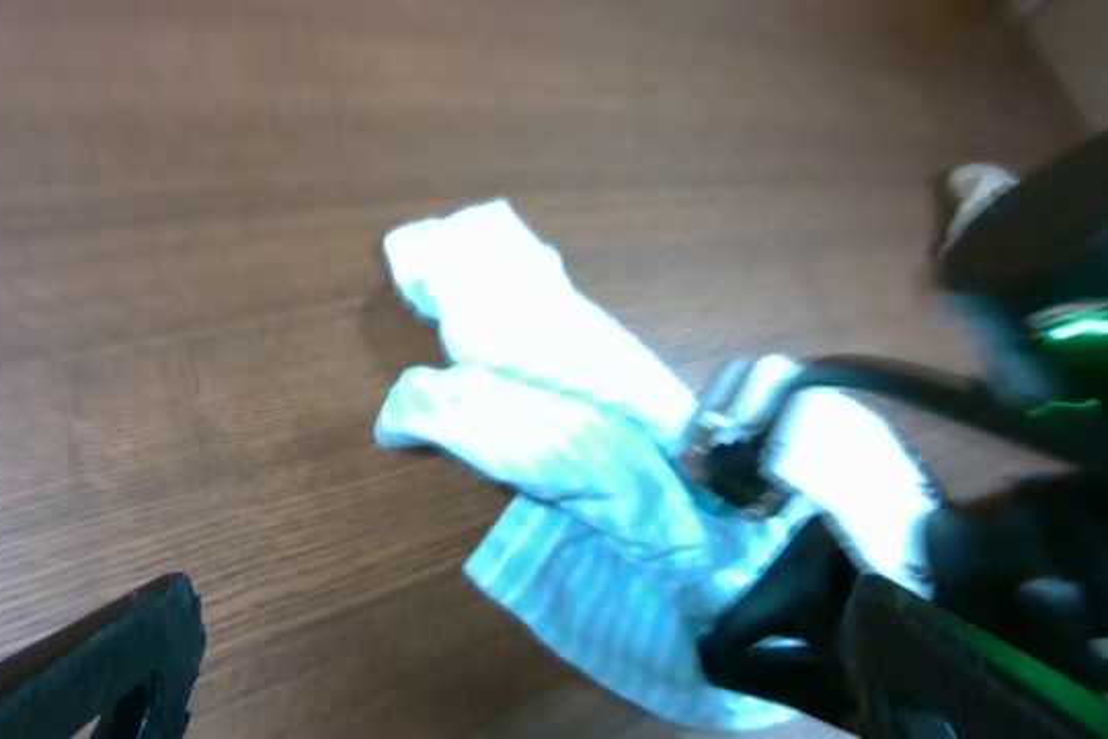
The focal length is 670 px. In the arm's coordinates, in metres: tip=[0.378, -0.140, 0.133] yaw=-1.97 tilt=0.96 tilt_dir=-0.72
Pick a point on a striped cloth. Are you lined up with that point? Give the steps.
Striped cloth: pixel (616, 557)
Going straight down, the gripper lands at: (341, 646)
Gap right in the image: about 0.102 m
Gap up in the image: about 0.034 m
Image right, in the arm's axes = (cos(yaw), sin(yaw)) = (cos(-1.97), sin(-1.97)) = (-0.389, -0.921)
Image up, in the arm's axes = (-sin(yaw), cos(yaw)) = (0.921, -0.389)
Move = gap right * image right + gap up * image up = 0.102 * (-0.389, -0.921) + 0.034 * (0.921, -0.389) = (-0.008, -0.107) m
Target = tip + move = (0.378, -0.140) + (-0.008, -0.107) = (0.370, -0.247) m
Distance to move = sqrt((-0.008)^2 + (-0.107)^2) = 0.107 m
Lined up (within 0.02 m)? 0.107 >= 0.02, so no
